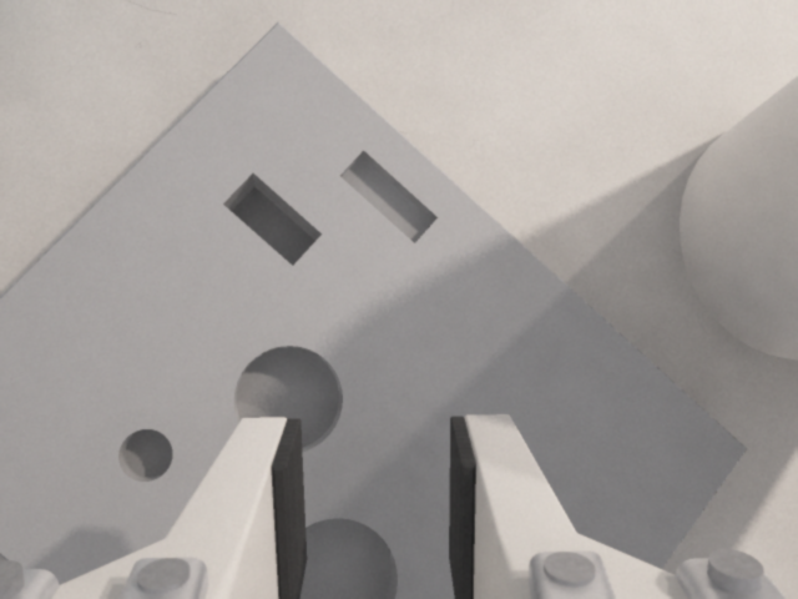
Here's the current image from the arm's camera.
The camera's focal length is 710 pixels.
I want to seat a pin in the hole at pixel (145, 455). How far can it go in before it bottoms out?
0.6 cm

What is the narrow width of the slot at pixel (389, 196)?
0.7 cm

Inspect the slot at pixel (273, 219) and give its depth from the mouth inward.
1.1 cm

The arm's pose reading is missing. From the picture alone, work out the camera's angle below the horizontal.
79 degrees

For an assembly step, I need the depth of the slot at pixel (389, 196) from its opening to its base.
0.4 cm

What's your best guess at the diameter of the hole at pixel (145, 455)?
0.9 cm

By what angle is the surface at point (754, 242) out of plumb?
7 degrees

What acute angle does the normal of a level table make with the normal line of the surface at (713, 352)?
0 degrees

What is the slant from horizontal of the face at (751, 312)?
83 degrees

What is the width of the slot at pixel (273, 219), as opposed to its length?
0.9 cm

